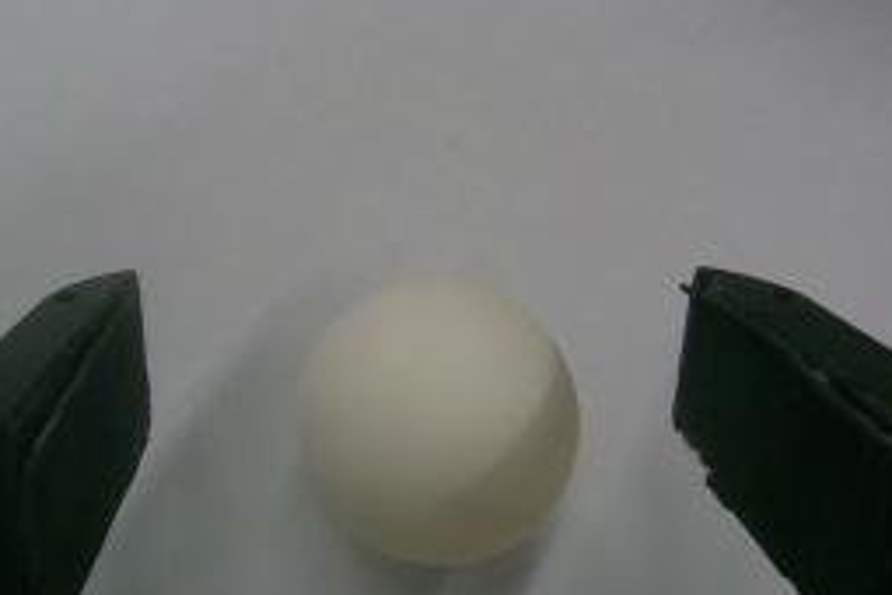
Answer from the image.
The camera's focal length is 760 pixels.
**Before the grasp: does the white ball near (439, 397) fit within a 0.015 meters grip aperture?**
No.

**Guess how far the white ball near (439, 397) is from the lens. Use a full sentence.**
Seen from the camera, the white ball near (439, 397) lies at a depth of 9.3 centimeters.

